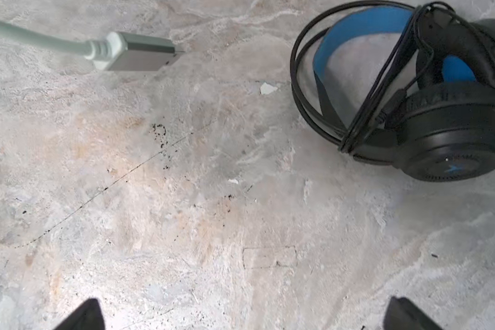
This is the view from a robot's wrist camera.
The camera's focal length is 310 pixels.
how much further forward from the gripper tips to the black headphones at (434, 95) 18.3 cm
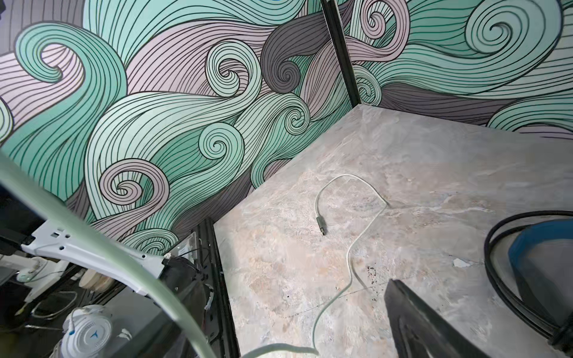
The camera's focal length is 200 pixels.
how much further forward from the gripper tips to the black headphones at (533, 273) 12.9 cm
